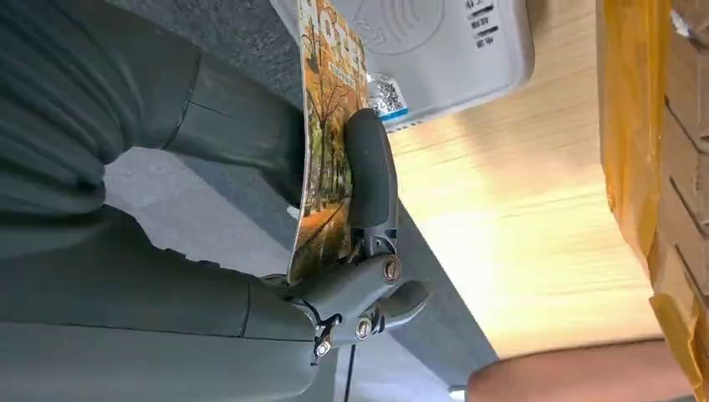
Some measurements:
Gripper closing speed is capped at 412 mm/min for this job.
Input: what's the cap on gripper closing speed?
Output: The closing speed is capped at 412 mm/min.
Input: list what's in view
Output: A dark gripper holding a printed sheet, a pale plastic device with a sticker, a wooden surface, and a brown item with shiny tape.
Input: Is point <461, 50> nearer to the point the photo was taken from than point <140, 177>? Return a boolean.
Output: true
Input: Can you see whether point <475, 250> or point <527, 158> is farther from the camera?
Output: point <475, 250>
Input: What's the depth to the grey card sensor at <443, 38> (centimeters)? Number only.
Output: 13.7
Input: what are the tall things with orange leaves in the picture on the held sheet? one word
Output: Trees
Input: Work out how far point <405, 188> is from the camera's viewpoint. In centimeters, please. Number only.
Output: 25.2
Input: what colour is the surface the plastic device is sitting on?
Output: light tan
